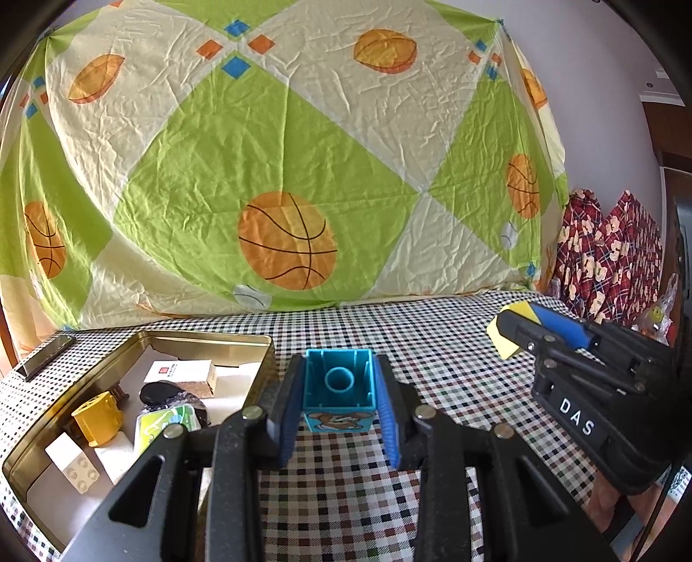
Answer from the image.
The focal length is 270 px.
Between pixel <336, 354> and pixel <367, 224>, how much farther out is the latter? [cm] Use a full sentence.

The depth offset of pixel <367, 224> relative to pixel <336, 354> is 30.4 centimetres.

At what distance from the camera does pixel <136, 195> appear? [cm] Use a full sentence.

The depth of pixel <136, 195> is 30.8 centimetres.

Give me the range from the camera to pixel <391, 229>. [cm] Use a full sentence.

The camera is separated from pixel <391, 229> by 43.9 centimetres.

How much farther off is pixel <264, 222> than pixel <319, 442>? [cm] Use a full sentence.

The distance from the camera to pixel <264, 222> exceeds that to pixel <319, 442> by 18.3 centimetres.

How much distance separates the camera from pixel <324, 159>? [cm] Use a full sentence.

The camera is separated from pixel <324, 159> by 37.5 centimetres.

